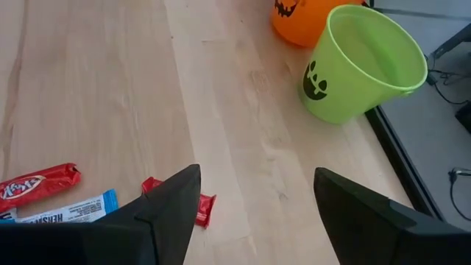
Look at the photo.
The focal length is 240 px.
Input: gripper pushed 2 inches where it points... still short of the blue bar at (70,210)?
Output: yes
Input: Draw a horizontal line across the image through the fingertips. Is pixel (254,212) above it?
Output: no
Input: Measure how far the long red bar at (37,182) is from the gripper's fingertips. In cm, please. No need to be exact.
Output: 23
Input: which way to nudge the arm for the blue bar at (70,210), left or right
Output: left
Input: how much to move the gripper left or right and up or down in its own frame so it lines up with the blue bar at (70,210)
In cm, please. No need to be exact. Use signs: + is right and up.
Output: -17, -9
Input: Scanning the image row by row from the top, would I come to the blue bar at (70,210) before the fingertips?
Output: no
